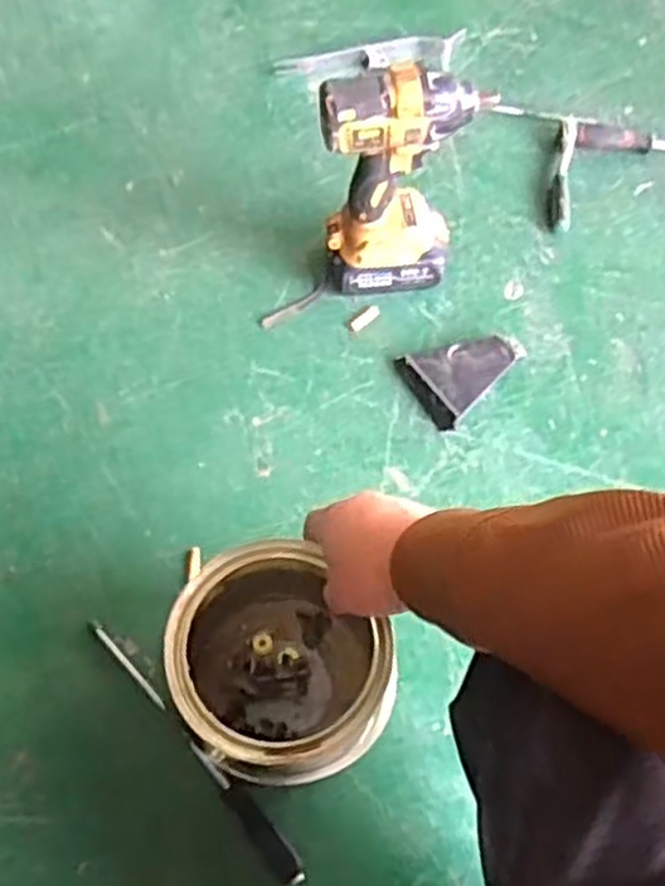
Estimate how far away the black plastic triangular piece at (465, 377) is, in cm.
89.9
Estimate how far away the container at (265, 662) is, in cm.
70.5
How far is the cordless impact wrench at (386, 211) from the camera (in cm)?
82.9
